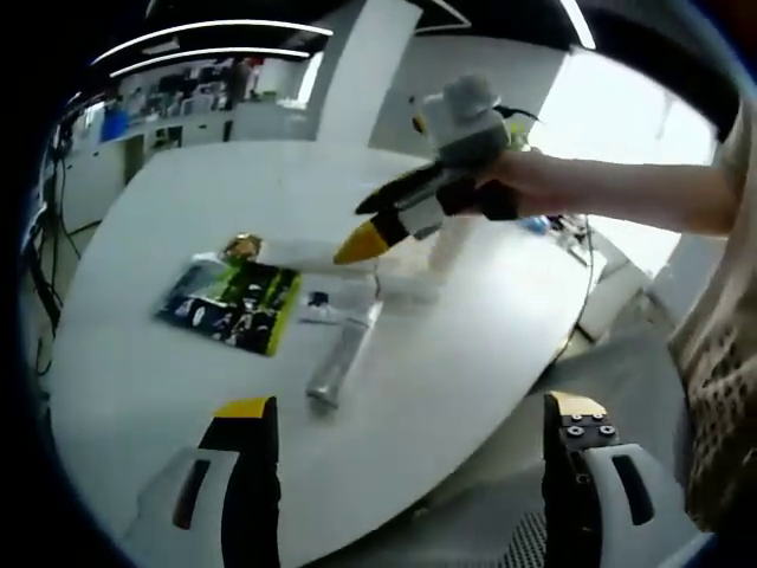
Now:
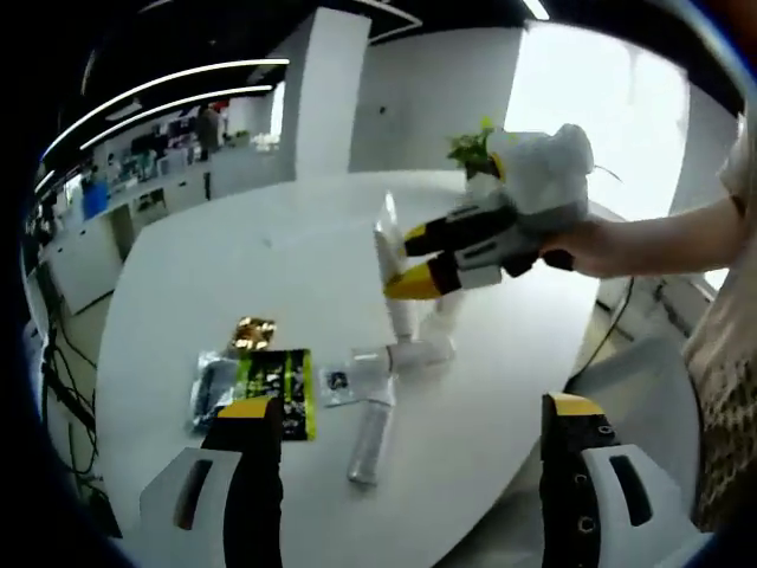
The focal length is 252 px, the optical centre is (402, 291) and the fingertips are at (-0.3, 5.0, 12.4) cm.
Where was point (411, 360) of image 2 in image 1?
[398, 290]
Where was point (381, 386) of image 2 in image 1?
[363, 310]
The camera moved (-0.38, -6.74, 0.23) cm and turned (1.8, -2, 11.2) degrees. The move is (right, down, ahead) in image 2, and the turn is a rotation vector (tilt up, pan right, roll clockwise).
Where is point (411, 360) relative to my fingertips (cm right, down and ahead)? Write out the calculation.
Match in image 1: (398, 290)
Lens distortion: small
With the camera's turn undone = (398, 290) rotated by (-1.8, 2, -11.2) degrees = (407, 298)
Parallax in y = 298 - 360 = -62 px
Pixels from centre = 298 - 291 = 7 px
Depth = (focal length · move down - pixels from centre · move ahead) / parallax = (252 · (-6.74) - 7 · 0.23) / (-62) = (-1698.48 - 1.61) / (-62) = -1700.09 / (-62) = 27.4 cm
Right of the camera ≈ 1.0 cm
Down from the camera ≈ 7.7 cm
From the fingertips = (right, down, depth) - fingertips = (1.0, 7.7, 27.4) - (-0.3, 5.0, 12.4) = (1.3, 2.7, 15.0) cm
Between the fingers? no
